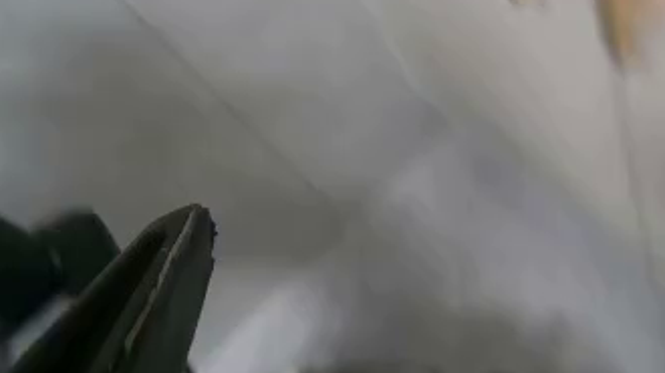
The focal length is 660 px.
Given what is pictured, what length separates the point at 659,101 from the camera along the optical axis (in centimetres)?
40.0

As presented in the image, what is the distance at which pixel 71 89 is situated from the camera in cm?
73.6

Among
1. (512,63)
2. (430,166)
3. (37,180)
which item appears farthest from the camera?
(430,166)

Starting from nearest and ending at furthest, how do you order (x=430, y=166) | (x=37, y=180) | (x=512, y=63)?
(x=512, y=63), (x=37, y=180), (x=430, y=166)

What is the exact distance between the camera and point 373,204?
1.072 meters

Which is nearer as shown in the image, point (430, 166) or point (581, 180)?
point (581, 180)

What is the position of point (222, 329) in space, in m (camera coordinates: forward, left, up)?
(1.118, 0.180, -0.240)

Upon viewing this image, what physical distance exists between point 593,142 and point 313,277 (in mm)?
628

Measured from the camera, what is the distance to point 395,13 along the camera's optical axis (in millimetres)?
788

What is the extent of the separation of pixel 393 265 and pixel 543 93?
491 mm

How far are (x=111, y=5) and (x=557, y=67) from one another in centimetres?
43.5

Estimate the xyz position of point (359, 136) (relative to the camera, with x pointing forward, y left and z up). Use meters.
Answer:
(0.965, -0.042, 0.072)

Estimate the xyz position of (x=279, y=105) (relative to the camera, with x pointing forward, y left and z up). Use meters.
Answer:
(0.862, 0.064, 0.101)

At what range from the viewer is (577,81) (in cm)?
48.6

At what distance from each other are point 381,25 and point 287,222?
332 mm

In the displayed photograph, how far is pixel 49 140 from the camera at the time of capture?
76.9 cm

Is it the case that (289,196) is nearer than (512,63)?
No

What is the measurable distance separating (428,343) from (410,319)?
0.163 ft

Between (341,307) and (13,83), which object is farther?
(341,307)

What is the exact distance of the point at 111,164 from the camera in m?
0.825

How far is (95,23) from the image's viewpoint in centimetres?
69.2

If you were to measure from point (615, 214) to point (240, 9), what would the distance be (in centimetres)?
45.3

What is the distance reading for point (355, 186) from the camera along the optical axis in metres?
1.029
